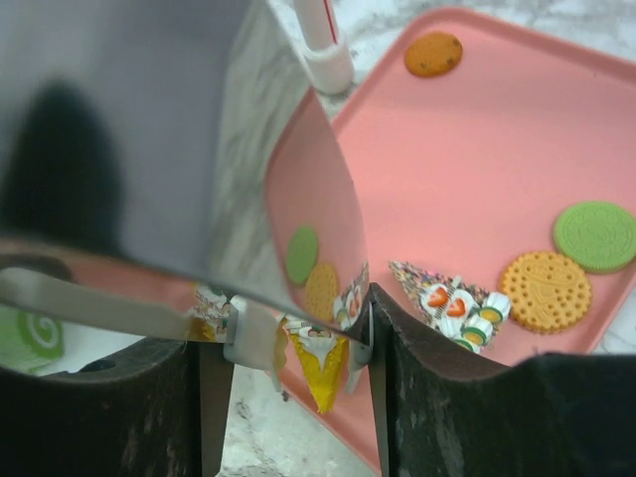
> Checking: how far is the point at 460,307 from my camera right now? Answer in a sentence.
Seen from the camera, the point at 460,307 lies at a depth of 0.211 meters.
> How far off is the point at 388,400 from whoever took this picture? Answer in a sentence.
The point at 388,400 is at a depth of 0.093 meters.
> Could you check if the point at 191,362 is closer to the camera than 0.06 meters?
No.
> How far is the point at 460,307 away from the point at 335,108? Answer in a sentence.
The distance separating the point at 460,307 and the point at 335,108 is roughly 0.191 meters.
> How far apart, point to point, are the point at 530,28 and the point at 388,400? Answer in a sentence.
Taking depth into account, the point at 530,28 and the point at 388,400 are 0.308 meters apart.
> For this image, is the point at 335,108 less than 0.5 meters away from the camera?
Yes.
